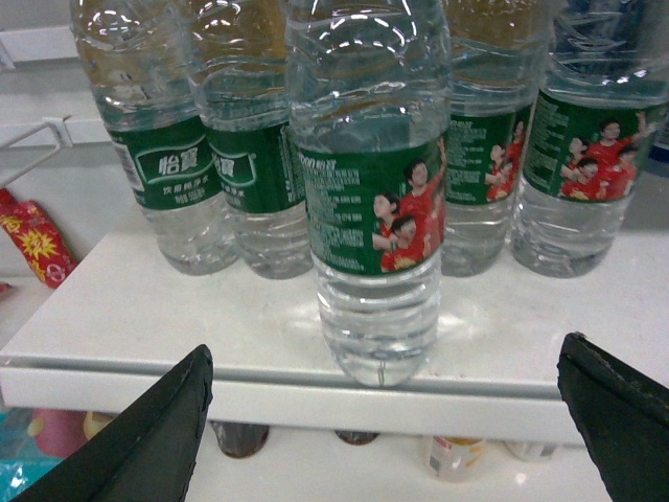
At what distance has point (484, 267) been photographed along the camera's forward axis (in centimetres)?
28.8

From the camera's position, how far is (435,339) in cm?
22.9

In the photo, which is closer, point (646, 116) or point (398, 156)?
point (398, 156)

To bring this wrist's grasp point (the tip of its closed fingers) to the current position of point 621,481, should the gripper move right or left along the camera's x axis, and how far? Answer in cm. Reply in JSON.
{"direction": "right", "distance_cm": 4.6}

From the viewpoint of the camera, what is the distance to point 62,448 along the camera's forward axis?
17.09 inches

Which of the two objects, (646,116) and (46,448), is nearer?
(646,116)

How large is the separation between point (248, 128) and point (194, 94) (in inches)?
1.62

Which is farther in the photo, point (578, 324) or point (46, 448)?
point (46, 448)

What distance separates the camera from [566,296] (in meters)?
0.268

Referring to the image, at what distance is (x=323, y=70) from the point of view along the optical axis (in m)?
0.136

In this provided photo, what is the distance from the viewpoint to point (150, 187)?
260 millimetres

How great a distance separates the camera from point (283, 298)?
0.287 m

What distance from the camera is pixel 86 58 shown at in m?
0.222

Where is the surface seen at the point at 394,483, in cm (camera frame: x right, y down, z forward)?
(5.8, 25.1, 46.9)

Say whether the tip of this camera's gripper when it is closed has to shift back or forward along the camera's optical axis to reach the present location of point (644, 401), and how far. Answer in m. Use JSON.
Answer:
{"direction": "back", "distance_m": 0.026}

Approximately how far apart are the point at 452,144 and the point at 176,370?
7.38 inches

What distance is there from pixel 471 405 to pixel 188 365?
179 mm

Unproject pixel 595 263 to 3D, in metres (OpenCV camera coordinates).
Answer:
(0.169, 0.001, 0.277)

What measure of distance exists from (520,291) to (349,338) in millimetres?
133

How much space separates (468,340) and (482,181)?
0.093 metres

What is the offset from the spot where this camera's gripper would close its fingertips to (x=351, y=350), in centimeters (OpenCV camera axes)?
(-0.4, 2.3, 11.4)

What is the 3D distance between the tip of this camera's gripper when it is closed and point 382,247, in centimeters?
6.5

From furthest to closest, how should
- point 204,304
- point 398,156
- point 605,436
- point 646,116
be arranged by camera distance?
point 204,304 > point 646,116 > point 398,156 > point 605,436

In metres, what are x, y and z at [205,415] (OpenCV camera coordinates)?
(-0.031, 0.035, 0.095)

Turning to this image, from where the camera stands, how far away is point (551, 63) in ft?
0.692

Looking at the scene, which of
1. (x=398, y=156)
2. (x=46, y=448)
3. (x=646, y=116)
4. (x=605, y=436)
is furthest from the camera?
(x=46, y=448)

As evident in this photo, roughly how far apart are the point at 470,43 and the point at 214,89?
13.4 cm
